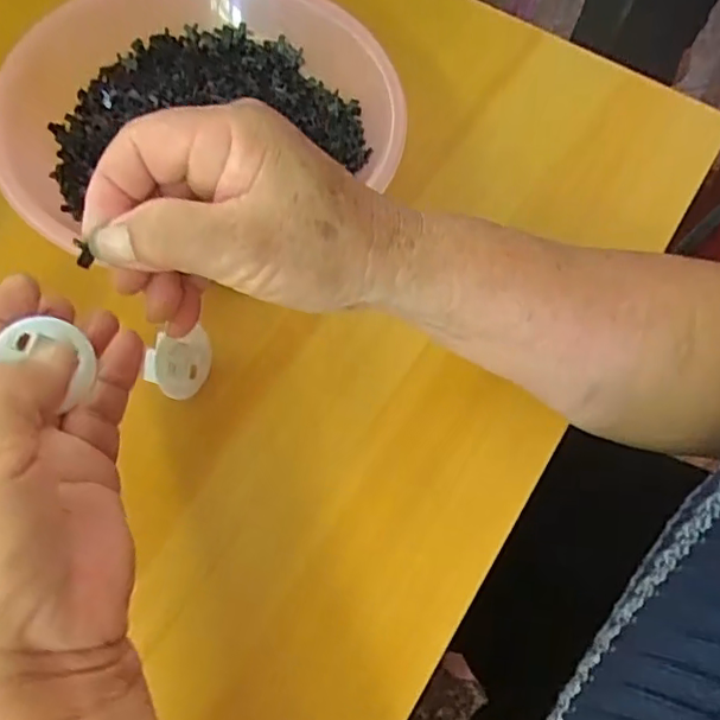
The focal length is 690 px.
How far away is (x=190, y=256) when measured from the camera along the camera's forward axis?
0.707 ft

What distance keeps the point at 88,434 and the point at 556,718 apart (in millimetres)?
166

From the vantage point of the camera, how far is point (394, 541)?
11.35 inches

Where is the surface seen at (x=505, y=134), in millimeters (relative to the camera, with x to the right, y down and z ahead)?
(85, -131, 414)

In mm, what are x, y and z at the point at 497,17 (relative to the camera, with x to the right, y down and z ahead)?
(81, -202, 421)

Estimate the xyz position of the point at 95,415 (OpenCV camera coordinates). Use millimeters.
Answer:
(-90, 19, 229)

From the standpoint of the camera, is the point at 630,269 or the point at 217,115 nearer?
the point at 217,115

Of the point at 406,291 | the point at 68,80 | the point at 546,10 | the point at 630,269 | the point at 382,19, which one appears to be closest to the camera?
the point at 406,291

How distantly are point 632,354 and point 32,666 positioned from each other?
0.224 metres

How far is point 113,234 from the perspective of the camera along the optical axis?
0.721ft

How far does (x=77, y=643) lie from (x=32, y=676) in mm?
14

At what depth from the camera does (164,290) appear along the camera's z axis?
0.791ft

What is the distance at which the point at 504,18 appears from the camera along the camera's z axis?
420 mm

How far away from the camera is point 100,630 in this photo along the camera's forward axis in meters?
0.186

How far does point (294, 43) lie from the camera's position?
0.376m

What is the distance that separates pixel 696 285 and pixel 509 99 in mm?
186

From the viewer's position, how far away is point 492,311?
10.10 inches

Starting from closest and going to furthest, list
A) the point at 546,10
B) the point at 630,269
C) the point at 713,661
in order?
1. the point at 713,661
2. the point at 630,269
3. the point at 546,10

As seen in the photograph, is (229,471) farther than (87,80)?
No

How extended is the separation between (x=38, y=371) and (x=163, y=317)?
6.3cm

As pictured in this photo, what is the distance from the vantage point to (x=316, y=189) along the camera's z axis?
0.217 meters

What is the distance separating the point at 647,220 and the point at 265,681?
0.350 meters

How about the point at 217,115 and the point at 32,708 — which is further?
the point at 217,115
